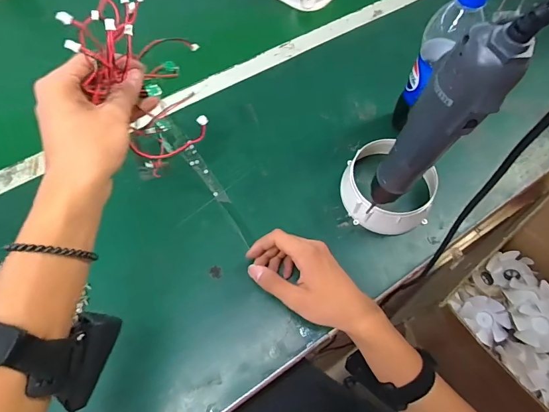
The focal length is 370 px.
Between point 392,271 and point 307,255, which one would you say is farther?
point 392,271

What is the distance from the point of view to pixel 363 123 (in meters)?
0.561

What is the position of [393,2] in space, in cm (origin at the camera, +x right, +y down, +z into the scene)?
(23.6, -40.2, 68.8)

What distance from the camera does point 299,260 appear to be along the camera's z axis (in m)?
0.411

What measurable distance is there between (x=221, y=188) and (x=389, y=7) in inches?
19.36

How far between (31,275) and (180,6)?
2.356 feet

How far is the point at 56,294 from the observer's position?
10.92 inches

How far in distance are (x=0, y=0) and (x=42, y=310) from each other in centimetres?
73.9

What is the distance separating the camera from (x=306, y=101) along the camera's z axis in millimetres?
588

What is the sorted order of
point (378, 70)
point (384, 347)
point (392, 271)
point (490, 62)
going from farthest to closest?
point (378, 70) → point (392, 271) → point (384, 347) → point (490, 62)

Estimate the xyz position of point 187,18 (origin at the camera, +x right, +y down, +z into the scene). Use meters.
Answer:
(-0.190, -0.417, 0.805)

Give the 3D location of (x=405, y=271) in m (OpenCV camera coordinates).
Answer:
(0.175, 0.084, 0.483)

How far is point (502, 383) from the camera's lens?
1.873 ft

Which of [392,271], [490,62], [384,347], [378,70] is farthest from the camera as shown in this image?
[378,70]

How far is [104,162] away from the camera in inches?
11.70

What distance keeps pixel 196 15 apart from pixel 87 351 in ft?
2.385

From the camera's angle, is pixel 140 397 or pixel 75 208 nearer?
pixel 75 208

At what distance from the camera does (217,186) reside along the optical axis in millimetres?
526

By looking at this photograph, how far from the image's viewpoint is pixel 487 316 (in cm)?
86.0

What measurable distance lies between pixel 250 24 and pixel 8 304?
721mm

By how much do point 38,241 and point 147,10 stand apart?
69.2 cm

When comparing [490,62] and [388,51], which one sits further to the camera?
[388,51]

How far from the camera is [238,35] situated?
813mm
